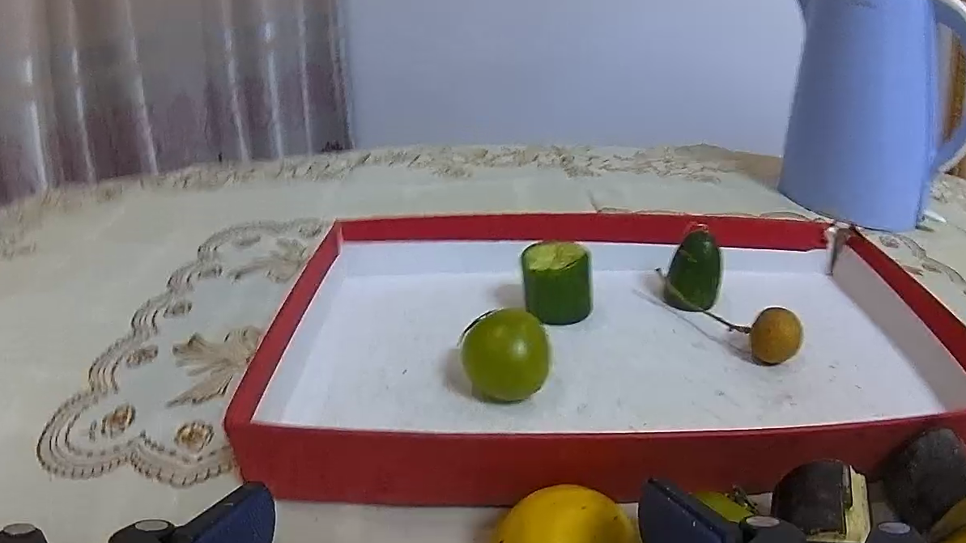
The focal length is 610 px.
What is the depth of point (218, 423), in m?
0.23
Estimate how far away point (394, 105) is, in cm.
128.6
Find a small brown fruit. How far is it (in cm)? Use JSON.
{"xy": [776, 333], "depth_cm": 24.9}
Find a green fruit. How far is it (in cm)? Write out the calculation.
Pixel: (505, 343)
Opposite edges: (504, 309), (504, 401)
Span in pixels = 401 - 309 = 92 px
Physical span ≈ 3.5 cm
Depth = focal length × physical span / span in pixels = 610 × 3.5 / 92 = 23.2 cm
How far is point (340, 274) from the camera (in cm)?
33.6
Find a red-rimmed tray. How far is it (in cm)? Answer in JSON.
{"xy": [352, 402], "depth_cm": 24.3}
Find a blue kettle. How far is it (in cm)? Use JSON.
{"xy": [865, 150], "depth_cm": 42.0}
